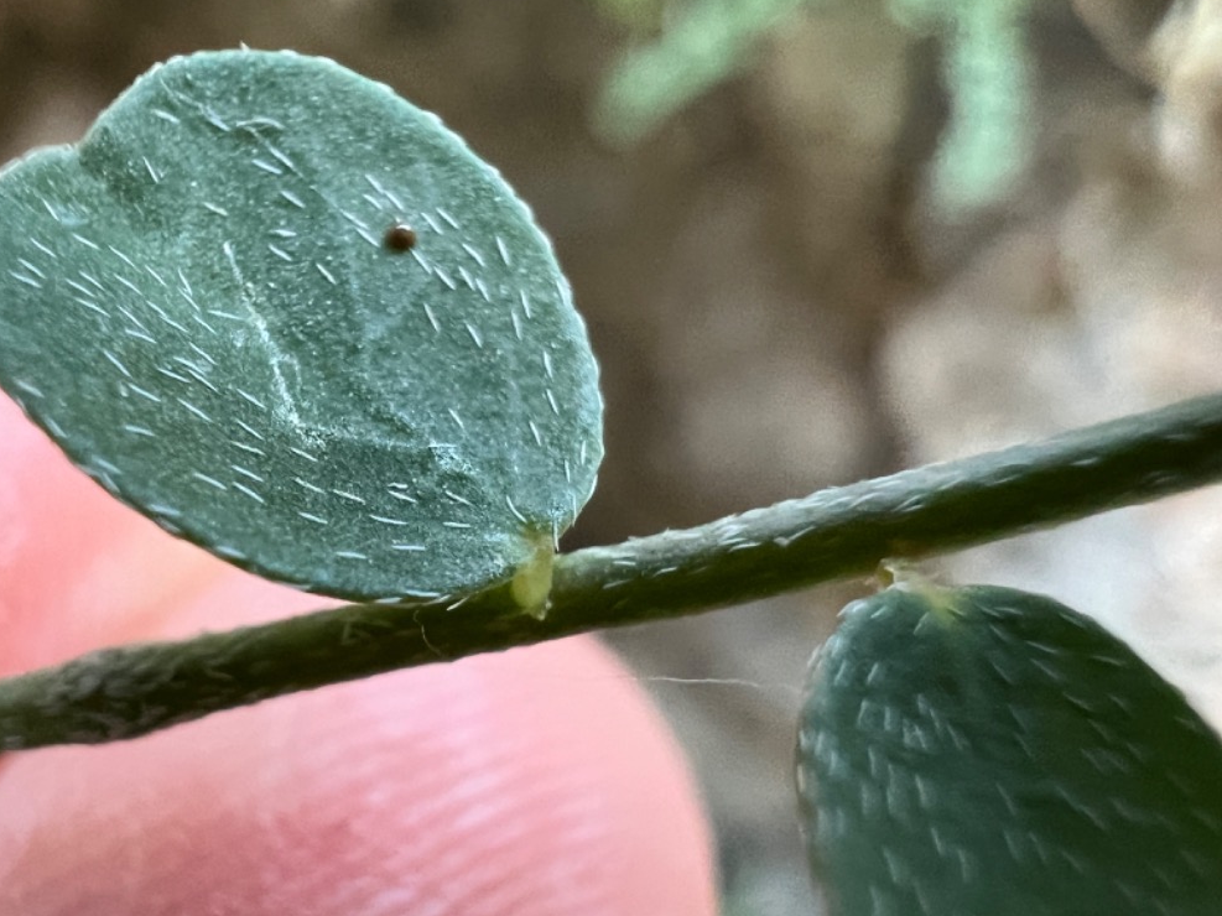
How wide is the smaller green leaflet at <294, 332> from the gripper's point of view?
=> Around 0.8 centimeters
